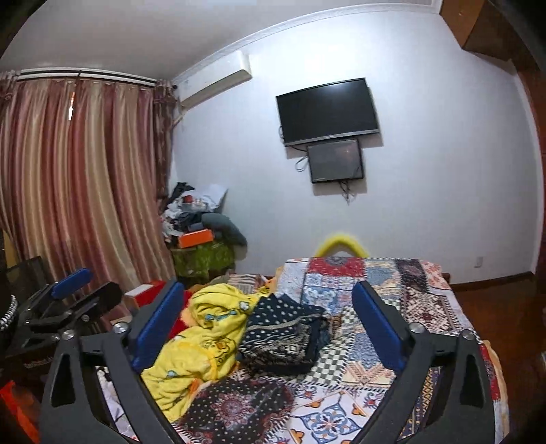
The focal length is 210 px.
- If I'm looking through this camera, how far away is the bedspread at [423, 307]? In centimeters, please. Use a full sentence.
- From where the picture was taken, the bedspread at [423, 307] is about 51.8 centimeters away.
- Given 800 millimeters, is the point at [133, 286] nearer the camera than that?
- No.
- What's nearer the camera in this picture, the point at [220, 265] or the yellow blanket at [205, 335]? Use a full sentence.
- Between the point at [220, 265] and the yellow blanket at [205, 335], the one more in the foreground is the yellow blanket at [205, 335].
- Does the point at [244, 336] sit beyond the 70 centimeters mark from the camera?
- No.
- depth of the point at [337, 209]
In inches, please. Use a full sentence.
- The distance between the lens and the point at [337, 209] is 59.5 inches.
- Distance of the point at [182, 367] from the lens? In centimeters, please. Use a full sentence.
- The point at [182, 367] sits 44.5 centimeters from the camera.
